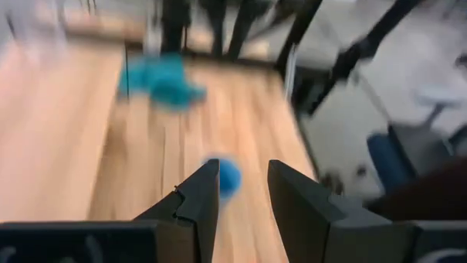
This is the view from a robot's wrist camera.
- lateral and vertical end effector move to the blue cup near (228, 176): 0.0in left / 6.8in down
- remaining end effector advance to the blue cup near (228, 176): 10.9in
